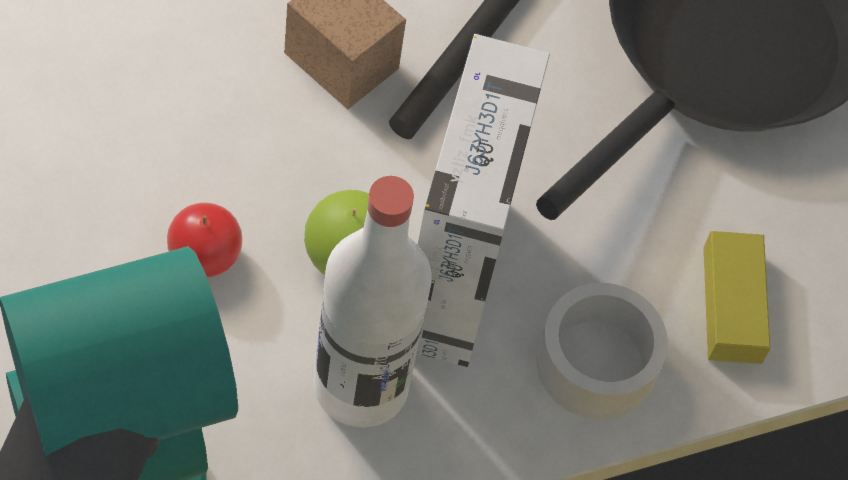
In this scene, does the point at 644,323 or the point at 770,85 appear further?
the point at 770,85

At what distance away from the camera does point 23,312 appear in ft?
3.955

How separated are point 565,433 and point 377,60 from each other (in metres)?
0.353

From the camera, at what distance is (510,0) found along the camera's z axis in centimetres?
181.0

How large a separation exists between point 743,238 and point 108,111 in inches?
21.23

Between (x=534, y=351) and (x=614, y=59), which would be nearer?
(x=534, y=351)

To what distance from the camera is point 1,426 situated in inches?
63.01

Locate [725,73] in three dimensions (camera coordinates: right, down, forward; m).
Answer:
(0.264, -0.146, 1.816)

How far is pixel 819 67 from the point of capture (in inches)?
72.00

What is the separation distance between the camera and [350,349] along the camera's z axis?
1512 mm

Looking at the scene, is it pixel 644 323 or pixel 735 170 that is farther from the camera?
pixel 735 170

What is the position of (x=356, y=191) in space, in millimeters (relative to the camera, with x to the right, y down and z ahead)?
(-54, -39, 1661)

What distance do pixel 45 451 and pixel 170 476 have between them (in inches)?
10.30

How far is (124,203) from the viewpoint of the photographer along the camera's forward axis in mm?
1704

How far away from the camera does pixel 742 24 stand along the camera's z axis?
1843 millimetres

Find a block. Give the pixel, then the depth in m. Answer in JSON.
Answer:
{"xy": [736, 297], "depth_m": 1.679}

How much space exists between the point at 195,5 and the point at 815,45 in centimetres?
54.7

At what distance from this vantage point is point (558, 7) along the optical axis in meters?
1.838
